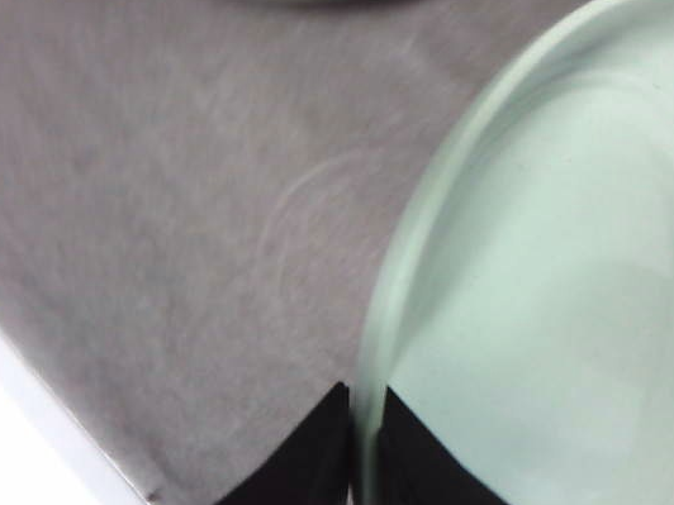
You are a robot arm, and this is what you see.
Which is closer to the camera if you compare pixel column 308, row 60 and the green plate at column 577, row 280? green plate at column 577, row 280
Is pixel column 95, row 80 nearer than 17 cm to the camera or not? No
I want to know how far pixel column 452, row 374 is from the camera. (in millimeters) 128
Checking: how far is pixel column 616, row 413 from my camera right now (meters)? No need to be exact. 0.15
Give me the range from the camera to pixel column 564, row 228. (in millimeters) 135
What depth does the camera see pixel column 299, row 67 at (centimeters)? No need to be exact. 28
